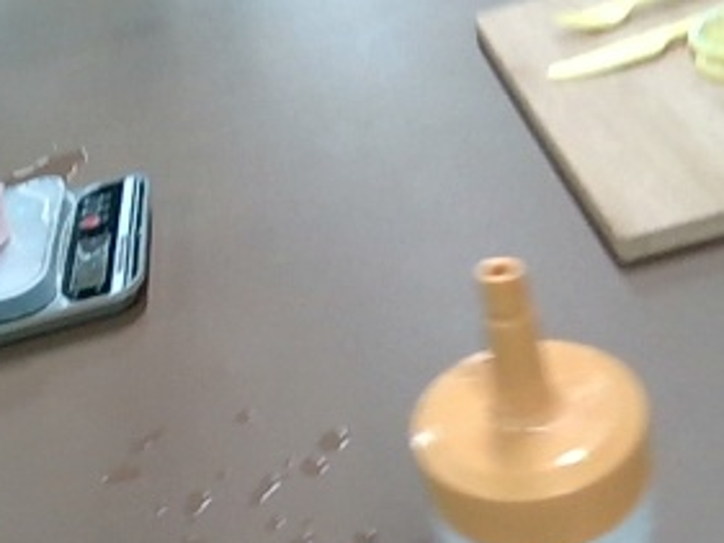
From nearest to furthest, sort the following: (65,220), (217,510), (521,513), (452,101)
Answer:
(521,513) → (217,510) → (65,220) → (452,101)

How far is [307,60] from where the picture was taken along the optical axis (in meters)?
0.845

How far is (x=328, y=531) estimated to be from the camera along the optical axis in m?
0.421

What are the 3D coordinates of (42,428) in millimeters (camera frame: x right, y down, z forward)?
(-172, 85, 527)

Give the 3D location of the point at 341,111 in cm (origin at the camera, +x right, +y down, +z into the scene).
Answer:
(-1.6, -11.4, 75.4)

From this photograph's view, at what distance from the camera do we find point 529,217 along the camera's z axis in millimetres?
582

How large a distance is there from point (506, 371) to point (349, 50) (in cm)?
65.6

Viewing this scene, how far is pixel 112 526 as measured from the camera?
1.490ft

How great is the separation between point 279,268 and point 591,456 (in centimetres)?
40.4

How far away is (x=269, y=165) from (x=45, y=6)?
574 mm

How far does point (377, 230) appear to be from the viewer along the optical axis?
61.0cm

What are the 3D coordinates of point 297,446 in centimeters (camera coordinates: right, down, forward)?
(-3.1, 8.4, 47.1)

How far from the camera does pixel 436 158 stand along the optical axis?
2.175ft

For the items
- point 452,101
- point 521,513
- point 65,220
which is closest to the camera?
point 521,513

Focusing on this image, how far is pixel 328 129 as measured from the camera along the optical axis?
0.731m

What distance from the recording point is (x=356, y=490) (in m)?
0.438

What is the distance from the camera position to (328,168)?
26.96 inches

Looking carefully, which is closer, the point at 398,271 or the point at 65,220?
the point at 398,271

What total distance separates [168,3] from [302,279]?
560 millimetres

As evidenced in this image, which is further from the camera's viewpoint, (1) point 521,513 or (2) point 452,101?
(2) point 452,101

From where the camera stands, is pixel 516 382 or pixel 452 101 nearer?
pixel 516 382

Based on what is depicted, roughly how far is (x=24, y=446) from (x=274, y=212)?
0.225 m

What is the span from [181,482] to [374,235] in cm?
20.5
